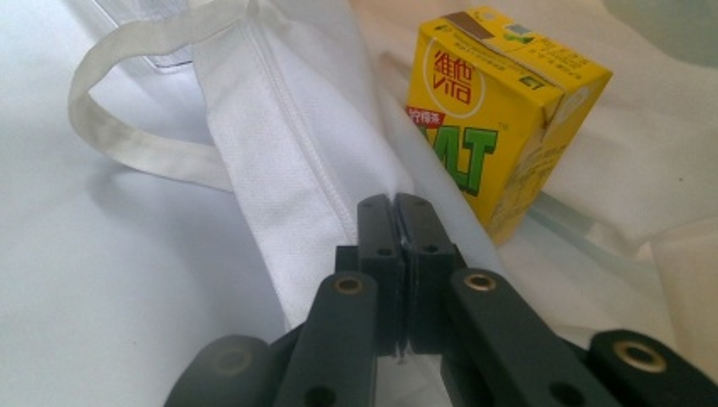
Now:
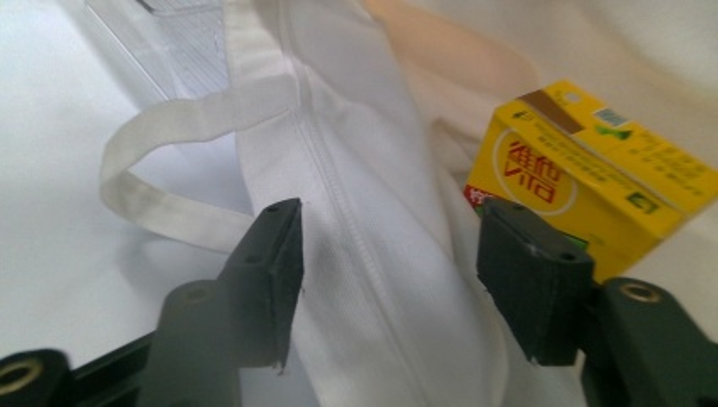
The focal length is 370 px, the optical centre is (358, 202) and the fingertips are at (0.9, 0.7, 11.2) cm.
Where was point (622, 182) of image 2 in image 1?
[518, 70]
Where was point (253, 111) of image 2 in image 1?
[207, 24]
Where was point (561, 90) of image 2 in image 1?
[479, 11]
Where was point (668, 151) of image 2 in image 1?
[560, 51]
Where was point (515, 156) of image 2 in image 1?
[440, 66]
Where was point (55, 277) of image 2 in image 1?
[27, 199]
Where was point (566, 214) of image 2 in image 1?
[480, 111]
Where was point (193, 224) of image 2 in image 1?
[161, 158]
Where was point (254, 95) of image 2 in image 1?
[208, 12]
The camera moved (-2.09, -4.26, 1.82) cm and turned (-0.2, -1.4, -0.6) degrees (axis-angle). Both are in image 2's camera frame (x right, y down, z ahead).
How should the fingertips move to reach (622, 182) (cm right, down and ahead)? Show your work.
Match in image 1: (518, 70)
Lens distortion: small
With the camera's turn undone = (518, 70) rotated by (0.2, 1.4, 0.6) degrees = (530, 69)
Parallax in y = 69 - 182 = -113 px
Pixels from centre = 69 - 202 = -133 px
Depth = (focal length × move down - pixels from centre × move ahead) / parallax = (370 × (-4.26) - (-133) × 1.82) / (-113) = (-1576.2 - (-242.06)) / (-113) = -1334.14 / (-113) = 11.8 cm
Right of the camera = (x - centre x) × depth / focal length = (622 - 358) × 11.8 / 370 = 8.4 cm
Down from the camera = (y - centre y) × depth / focal length = (182 - 202) × 11.8 / 370 = -0.6 cm
Offset = (right, down, depth) - fingertips = (8.4, -0.6, 11.8) - (0.9, 0.7, 11.2) = (7.5, -1.3, 0.6) cm
Between the fingers? no
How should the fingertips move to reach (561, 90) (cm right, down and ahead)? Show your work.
Match in image 1: (479, 11)
Lens distortion: small
With the camera's turn undone = (479, 11) rotated by (0.2, 1.4, 0.6) degrees = (491, 9)
Parallax in y = 9 - 90 = -81 px
Pixels from centre = 9 - 202 = -193 px
Depth = (focal length × move down - pixels from centre × move ahead) / parallax = (370 × (-4.26) - (-193) × 1.82) / (-81) = (-1576.2 - (-351.26)) / (-81) = -1224.94 / (-81) = 15.1 cm
Right of the camera = (x - centre x) × depth / focal length = (561 - 358) × 15.1 / 370 = 8.3 cm
Down from the camera = (y - centre y) × depth / focal length = (90 - 202) × 15.1 / 370 = -4.6 cm
Offset = (right, down, depth) - fingertips = (8.3, -4.6, 15.1) - (0.9, 0.7, 11.2) = (7.4, -5.3, 3.9) cm
Between the fingers? no
